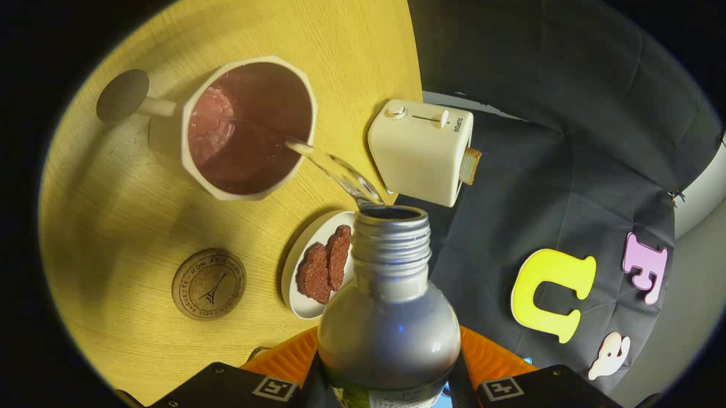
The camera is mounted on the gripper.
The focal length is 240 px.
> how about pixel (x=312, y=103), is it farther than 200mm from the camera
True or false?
False.
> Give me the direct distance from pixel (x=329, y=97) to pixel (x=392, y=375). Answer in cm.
Approximately 31.4cm.
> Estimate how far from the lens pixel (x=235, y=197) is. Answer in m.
Approximately 0.094m.
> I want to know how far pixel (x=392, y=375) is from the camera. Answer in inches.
Approximately 2.7in.
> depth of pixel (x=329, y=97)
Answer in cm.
Approximately 27.7cm.
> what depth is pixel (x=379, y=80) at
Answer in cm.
Approximately 35.6cm.
